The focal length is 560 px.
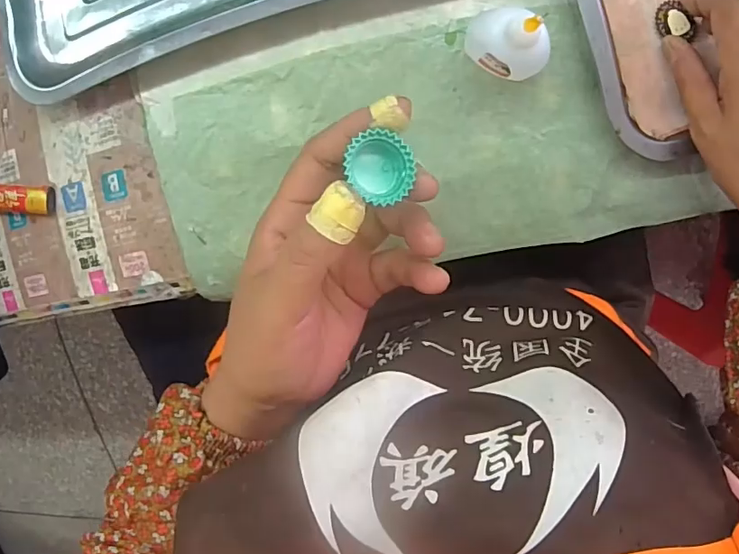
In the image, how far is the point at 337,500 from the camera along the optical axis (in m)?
0.241

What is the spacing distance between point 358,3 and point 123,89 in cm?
16.4

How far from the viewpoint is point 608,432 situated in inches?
9.23

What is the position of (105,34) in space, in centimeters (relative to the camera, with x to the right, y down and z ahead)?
(-18.1, -16.1, 31.8)

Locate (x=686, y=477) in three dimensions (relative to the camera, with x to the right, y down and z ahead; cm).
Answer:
(14.3, 9.3, 21.2)

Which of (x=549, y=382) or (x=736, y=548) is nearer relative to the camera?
(x=736, y=548)

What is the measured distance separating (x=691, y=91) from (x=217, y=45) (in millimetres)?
282

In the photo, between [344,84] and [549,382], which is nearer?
[549,382]

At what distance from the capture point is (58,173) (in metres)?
0.352

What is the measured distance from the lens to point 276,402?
27.4cm

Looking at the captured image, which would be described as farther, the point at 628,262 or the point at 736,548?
the point at 628,262

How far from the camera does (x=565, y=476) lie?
220 millimetres

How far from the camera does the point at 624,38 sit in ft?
0.945

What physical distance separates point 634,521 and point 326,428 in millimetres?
146

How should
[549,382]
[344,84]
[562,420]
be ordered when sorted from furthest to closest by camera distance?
[344,84] > [549,382] > [562,420]

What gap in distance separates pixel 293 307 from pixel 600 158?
8.10 inches

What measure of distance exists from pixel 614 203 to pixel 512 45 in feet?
0.448

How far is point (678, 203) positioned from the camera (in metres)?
0.318

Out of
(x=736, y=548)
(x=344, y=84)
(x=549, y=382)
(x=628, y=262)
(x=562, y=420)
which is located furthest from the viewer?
(x=628, y=262)

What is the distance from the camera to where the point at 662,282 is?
1.125 metres

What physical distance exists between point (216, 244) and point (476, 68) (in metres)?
0.194

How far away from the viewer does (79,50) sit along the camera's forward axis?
1.053ft

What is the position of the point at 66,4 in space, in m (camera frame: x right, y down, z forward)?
(-0.220, -0.191, 0.319)
